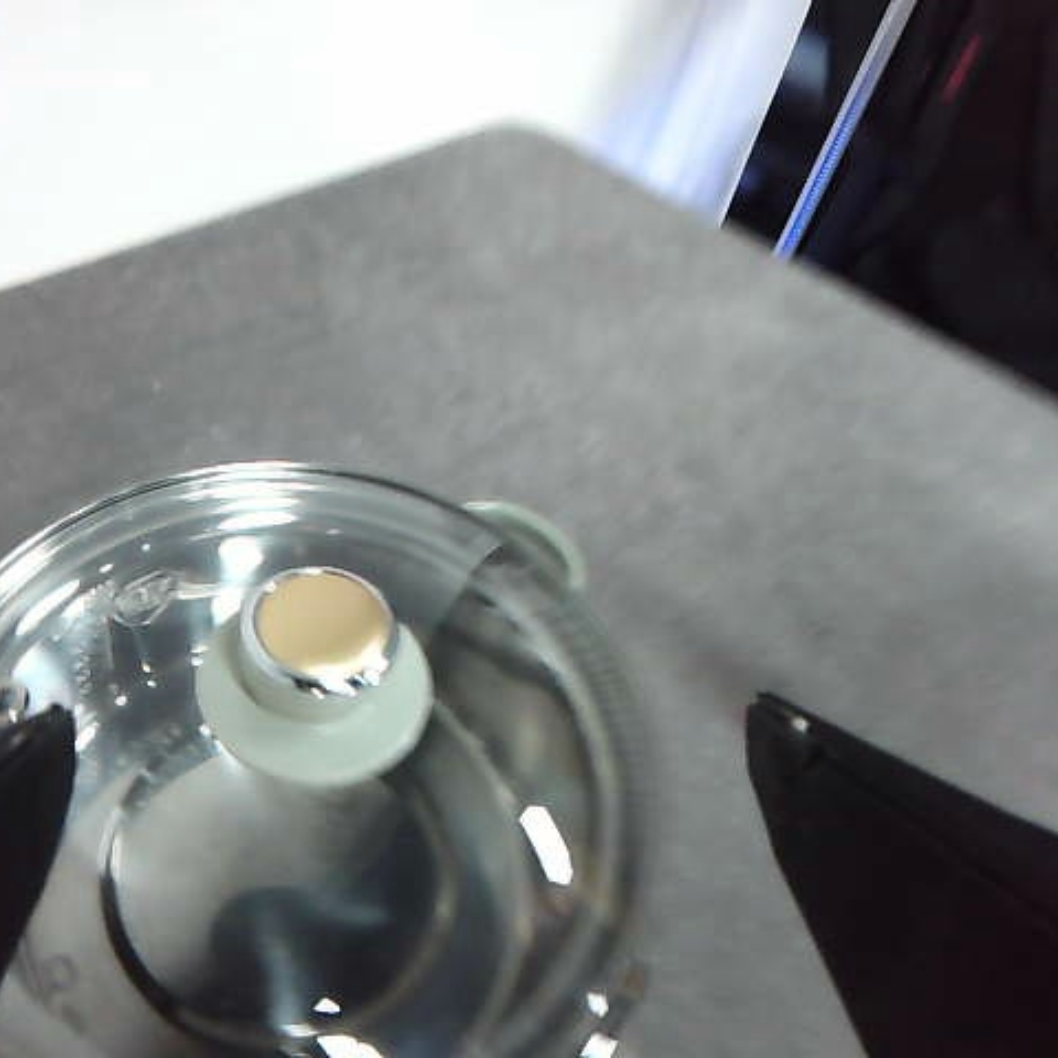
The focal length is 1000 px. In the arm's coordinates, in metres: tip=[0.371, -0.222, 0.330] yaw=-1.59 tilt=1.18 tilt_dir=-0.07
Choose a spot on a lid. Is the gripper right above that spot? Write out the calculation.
Lid: pixel (320, 728)
Where the gripper would land: below the image
Error right in the image: about -0.010 m
Error up in the image: about 0.095 m
Image right, in the arm's axes = (cos(yaw), sin(yaw)) = (cos(-1.59), sin(-1.59)) = (-0.019, -1.000)
Image up, in the arm's axes = (-sin(yaw), cos(yaw)) = (1.000, -0.019)
Move = error right * image right + error up * image up = -0.010 * (-0.019, -1.000) + 0.095 * (1.000, -0.019) = (0.095, 0.008) m
Goal = tip + move = (0.371, -0.222) + (0.095, 0.008) = (0.466, -0.214) m
Distance to move = sqrt(0.095^2 + 0.008^2) = 0.095 m
Lined up (within 0.02 m)? 0.095 >= 0.02, so no
